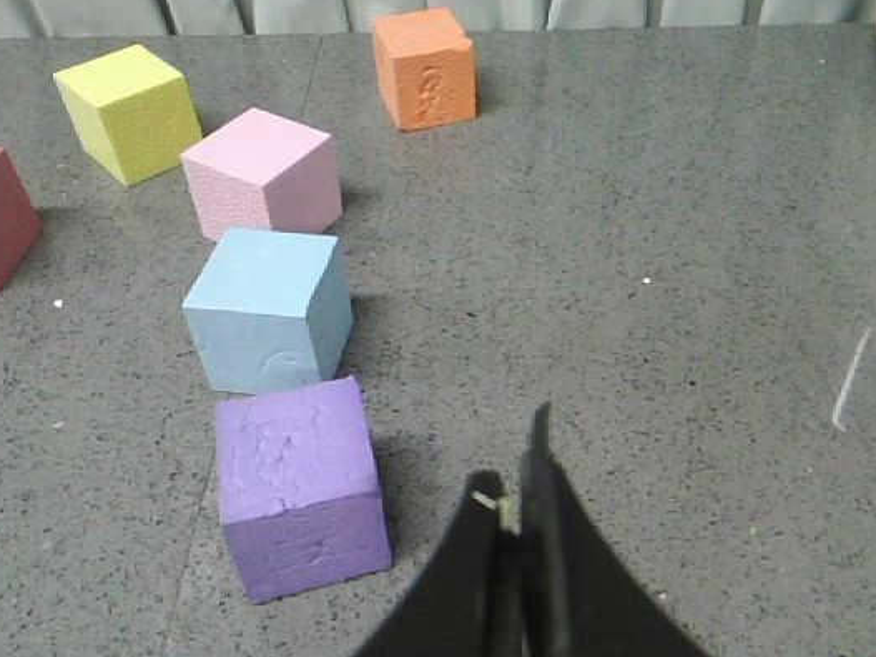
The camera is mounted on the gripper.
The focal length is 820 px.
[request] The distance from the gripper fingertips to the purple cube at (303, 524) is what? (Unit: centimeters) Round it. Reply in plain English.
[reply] From the fingertips, the distance to the purple cube at (303, 524) comes to 22 centimeters.
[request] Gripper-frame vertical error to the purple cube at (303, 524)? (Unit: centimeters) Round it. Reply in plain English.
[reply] For the arm to point straight at the purple cube at (303, 524), its up/down shift in the gripper's frame is 12 centimeters down.
